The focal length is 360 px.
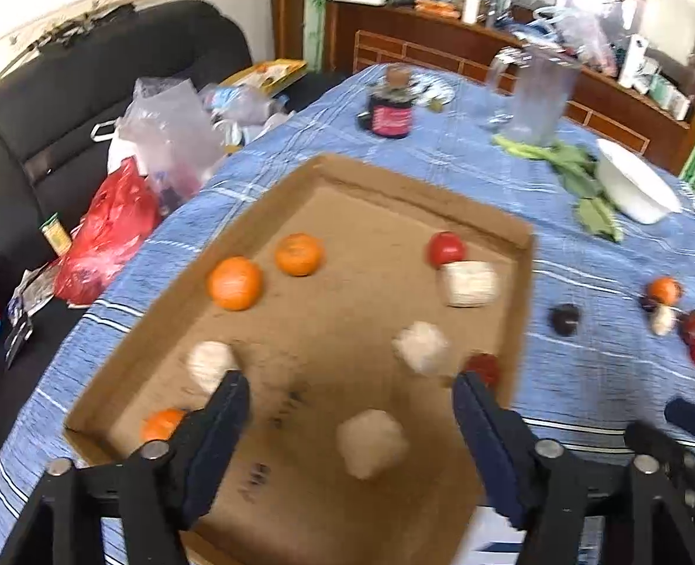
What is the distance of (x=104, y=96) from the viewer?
0.713 meters

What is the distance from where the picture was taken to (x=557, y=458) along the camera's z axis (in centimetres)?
6.6

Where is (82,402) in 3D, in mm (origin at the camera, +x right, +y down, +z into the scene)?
(-148, 67, 152)

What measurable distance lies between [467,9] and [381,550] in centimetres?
115.9

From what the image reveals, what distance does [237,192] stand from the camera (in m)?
0.311

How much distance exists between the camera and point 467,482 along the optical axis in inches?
6.34

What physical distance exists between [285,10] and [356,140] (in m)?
1.171

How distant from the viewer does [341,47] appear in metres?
1.082

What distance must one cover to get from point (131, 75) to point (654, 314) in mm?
1208

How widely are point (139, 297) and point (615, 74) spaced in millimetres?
1137

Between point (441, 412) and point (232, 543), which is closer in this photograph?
point (232, 543)

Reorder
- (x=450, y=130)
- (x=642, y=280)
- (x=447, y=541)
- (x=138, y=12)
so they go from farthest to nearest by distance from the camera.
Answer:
(x=138, y=12) → (x=450, y=130) → (x=642, y=280) → (x=447, y=541)

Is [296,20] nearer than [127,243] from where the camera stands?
No

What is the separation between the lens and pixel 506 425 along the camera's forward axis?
81mm

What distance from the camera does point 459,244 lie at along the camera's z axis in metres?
0.261

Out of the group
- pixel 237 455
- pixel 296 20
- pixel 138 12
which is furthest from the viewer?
pixel 296 20

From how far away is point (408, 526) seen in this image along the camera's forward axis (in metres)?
0.158

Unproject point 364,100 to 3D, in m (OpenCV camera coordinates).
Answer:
(0.024, -0.256, 0.462)

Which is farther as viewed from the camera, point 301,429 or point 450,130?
point 450,130

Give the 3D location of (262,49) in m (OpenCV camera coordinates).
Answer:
(-0.372, -1.007, 1.290)

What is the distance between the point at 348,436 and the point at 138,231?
22.62 inches

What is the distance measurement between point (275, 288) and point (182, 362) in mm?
85

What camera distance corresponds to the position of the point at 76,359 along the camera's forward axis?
0.641ft
